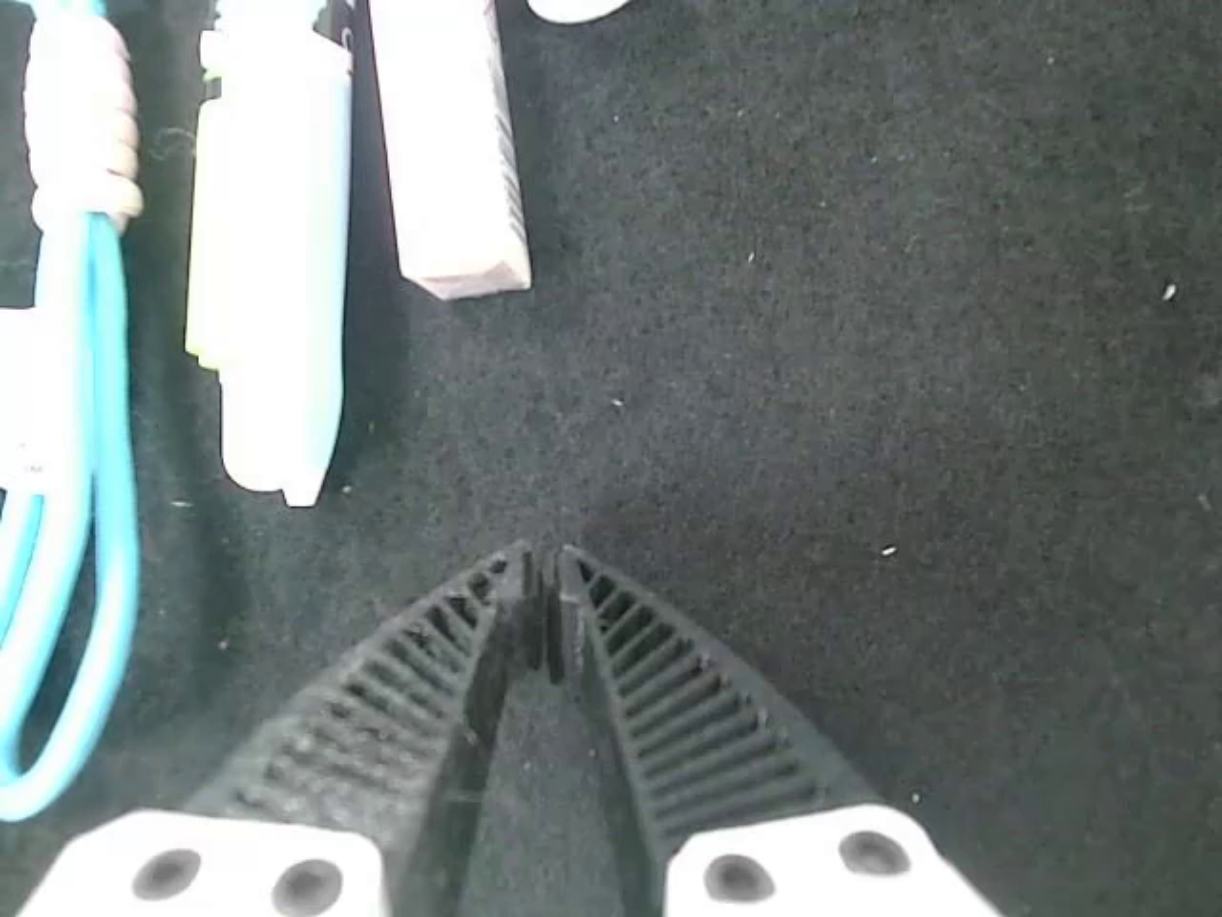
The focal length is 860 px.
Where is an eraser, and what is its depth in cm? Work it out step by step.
Pixel: (449, 144)
Endpoints: (386, 154), (513, 137)
Span in pixels = √((513 − 386)² + (154 − 137)²) = 128 px
Real span ≈ 2.0 cm
Distance = focal length × real span ÷ span in pixels = 860 × 2.0 ÷ 128 = 13.4 cm
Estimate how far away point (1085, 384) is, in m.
0.135
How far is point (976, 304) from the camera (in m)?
0.137
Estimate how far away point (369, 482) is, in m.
0.144
